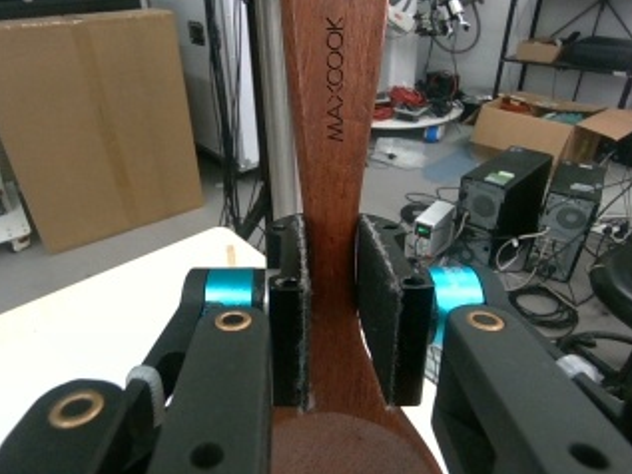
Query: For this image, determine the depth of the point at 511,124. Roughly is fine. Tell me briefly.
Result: Maybe 2.4 m.
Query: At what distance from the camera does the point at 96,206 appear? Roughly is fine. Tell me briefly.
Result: About 1.8 m from the camera.
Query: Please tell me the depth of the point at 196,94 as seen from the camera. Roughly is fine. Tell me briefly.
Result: It's 2.3 m away.
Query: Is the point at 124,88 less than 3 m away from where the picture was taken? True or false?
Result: true
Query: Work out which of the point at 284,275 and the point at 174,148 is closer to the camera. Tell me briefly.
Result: The point at 284,275 sits closer.
